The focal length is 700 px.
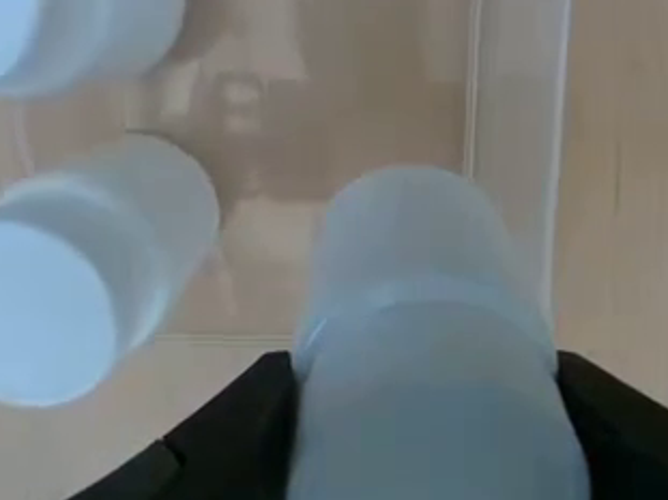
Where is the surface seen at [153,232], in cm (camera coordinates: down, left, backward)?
(-0.3, 3.4, -13.3)

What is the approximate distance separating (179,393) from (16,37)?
0.414ft

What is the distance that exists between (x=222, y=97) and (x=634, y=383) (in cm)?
13.6

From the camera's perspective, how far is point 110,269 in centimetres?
11.4

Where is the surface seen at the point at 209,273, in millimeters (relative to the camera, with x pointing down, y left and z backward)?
(7, 34, -191)

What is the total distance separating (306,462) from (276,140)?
112mm

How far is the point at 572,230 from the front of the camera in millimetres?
182

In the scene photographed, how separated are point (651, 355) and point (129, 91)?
0.156 meters

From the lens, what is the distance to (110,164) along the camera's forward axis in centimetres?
14.6

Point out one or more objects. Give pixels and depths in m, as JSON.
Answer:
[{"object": "basket", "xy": [338, 52], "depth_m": 0.172}, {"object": "white pill bottle", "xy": [432, 404], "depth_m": 0.081}]

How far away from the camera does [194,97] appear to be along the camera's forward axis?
17.8 cm

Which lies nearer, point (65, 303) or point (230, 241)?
point (65, 303)

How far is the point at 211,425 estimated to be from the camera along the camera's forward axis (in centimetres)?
7.8

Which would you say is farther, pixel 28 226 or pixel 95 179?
pixel 95 179

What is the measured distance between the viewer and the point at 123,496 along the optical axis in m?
0.061

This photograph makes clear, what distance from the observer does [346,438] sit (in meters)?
0.082

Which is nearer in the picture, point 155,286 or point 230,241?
point 155,286

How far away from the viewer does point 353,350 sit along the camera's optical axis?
3.45 inches
